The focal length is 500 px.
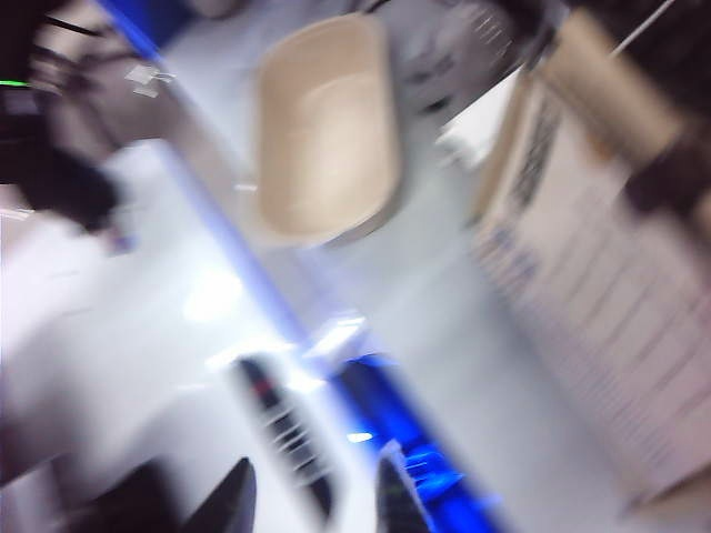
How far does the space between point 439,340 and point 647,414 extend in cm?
13.2

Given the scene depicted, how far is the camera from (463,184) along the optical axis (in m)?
0.362

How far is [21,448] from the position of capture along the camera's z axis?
43.1cm

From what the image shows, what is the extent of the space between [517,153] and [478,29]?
4.48 inches

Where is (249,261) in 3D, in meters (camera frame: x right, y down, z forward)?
(-0.092, -0.003, 0.411)

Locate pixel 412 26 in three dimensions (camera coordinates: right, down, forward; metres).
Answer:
(0.043, -0.202, 0.430)

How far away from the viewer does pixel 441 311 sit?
0.337 m

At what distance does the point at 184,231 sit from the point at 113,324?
3.99 inches

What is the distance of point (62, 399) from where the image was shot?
0.435 meters

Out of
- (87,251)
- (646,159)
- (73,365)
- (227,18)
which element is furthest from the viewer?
(227,18)

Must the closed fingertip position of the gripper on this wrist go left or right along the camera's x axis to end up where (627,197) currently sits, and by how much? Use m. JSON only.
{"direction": "right", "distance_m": 0.111}

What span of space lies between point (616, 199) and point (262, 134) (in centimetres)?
28.6

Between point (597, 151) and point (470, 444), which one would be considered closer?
point (597, 151)

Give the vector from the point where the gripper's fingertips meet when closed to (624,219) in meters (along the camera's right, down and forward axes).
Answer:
(0.114, -0.055, 0.108)

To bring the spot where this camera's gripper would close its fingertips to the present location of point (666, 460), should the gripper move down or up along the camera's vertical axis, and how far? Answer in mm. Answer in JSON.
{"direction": "down", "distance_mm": 48}

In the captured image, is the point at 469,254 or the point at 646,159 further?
the point at 469,254

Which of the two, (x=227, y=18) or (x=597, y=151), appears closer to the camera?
(x=597, y=151)

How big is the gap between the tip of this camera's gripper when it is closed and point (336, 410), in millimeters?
253

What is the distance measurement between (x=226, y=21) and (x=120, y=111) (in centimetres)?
14.8

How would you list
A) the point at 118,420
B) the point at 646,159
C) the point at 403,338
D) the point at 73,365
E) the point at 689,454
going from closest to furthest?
1. the point at 646,159
2. the point at 689,454
3. the point at 403,338
4. the point at 118,420
5. the point at 73,365

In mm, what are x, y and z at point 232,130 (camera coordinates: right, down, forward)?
(-121, -126, 473)

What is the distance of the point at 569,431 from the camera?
28.7 cm

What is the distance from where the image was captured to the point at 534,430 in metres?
0.294

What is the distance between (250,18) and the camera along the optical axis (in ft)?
1.684

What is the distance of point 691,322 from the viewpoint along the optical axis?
186 mm

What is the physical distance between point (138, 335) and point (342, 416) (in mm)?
202

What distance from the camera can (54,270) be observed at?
19.54 inches
